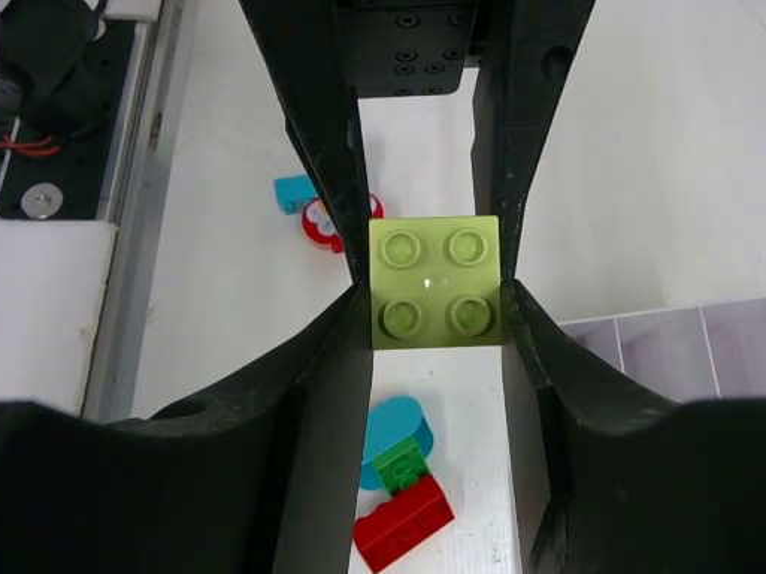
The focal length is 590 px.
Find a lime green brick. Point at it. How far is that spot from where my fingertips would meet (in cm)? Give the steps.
Where the fingertips would meet: at (439, 296), depth ≈ 14.9 cm
Lime green brick: at (435, 283), depth ≈ 14.3 cm
Forward = object depth − fingertip depth = 14.3 − 14.9 = -0.6 cm
Right of the fingertips ≈ -0.1 cm
Down from the fingertips ≈ -0.4 cm
Total distance = √(forward² + right² + down²) = √((-0.6)² + (-0.1)² + (-0.4)²) = 0.7 cm
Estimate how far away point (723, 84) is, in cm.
60.4
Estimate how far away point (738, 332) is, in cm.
40.6
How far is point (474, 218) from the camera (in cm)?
14.6
